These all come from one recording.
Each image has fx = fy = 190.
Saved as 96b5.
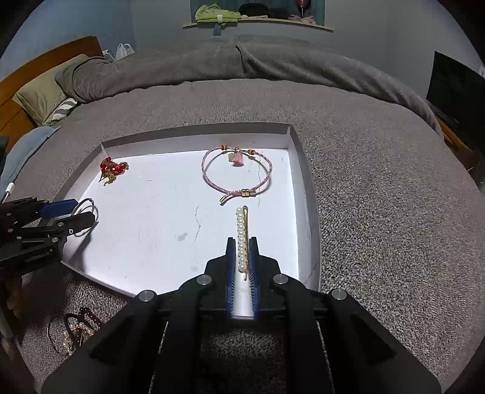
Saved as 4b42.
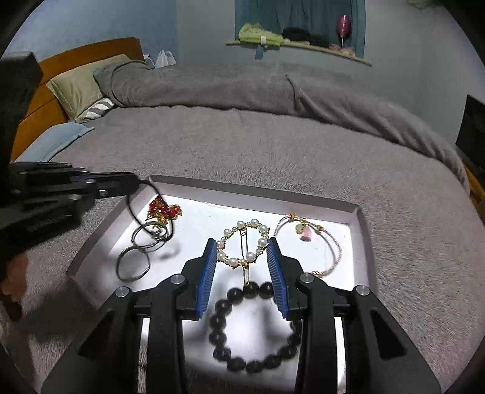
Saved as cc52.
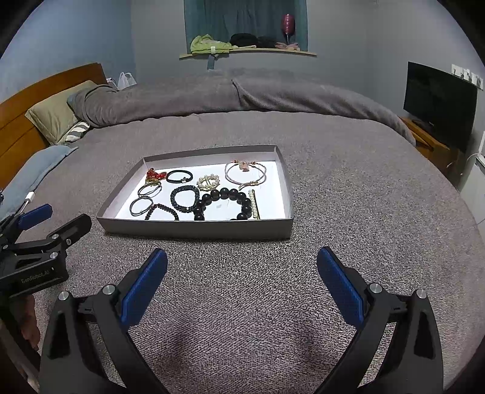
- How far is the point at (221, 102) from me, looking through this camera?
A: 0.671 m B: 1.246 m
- A
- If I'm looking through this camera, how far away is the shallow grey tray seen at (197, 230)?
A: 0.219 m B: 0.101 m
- A
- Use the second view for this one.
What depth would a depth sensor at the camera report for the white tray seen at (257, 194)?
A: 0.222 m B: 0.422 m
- A
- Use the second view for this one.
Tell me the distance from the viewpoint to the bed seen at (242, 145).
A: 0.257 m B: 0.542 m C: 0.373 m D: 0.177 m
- C
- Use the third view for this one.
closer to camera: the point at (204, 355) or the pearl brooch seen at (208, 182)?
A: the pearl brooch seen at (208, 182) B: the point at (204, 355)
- B
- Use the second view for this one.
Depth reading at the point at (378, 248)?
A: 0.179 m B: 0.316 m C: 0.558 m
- A
